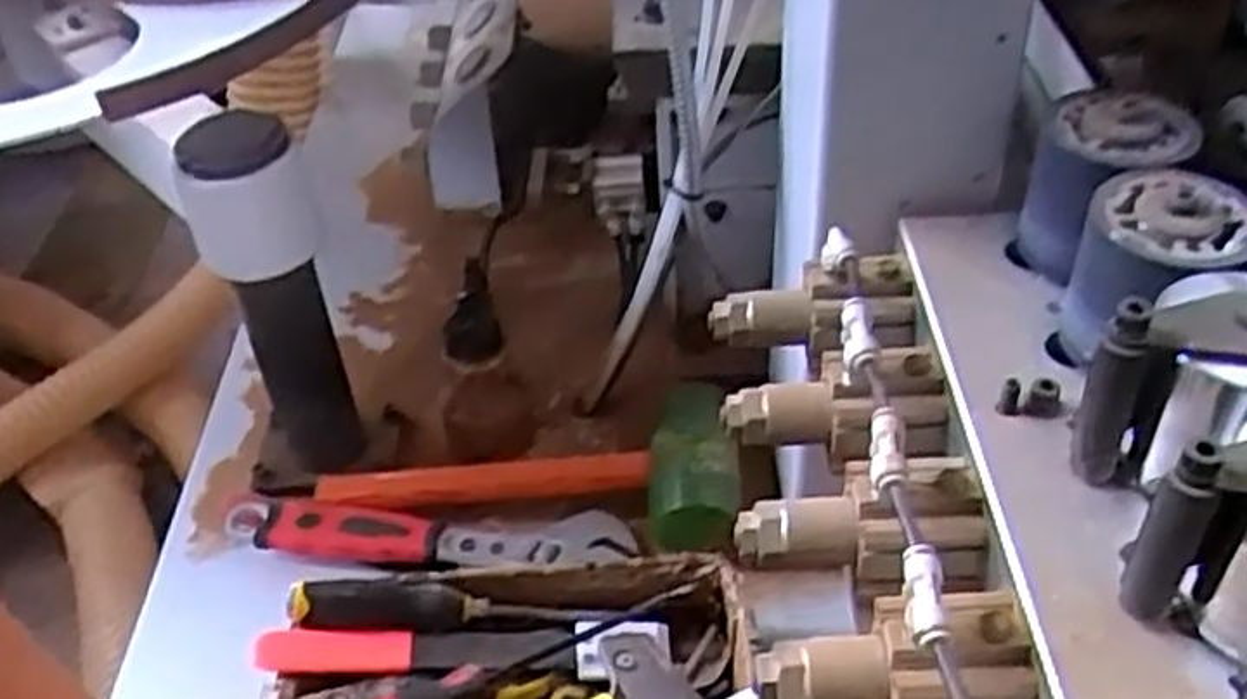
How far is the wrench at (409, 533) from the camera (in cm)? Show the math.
Opposite edges: (229, 528), (638, 544)
Physical size across the view ≈ 29.6 cm
Size in pixels = √((638 − 229)² + (544 − 528)²) = 409 px
Focal length ≈ 1170 px
Depth = focal length × physical size / size in pixels = 1170 × 29.6 / 409 = 84.7 cm
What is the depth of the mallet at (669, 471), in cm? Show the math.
Opposite edges: (316, 479), (740, 477)
Physical size across the view ≈ 31.5 cm
Size in pixels = √((740 − 316)² + (479 − 477)²) = 424 px
Depth = focal length × physical size / size in pixels = 1170 × 31.5 / 424 = 86.9 cm
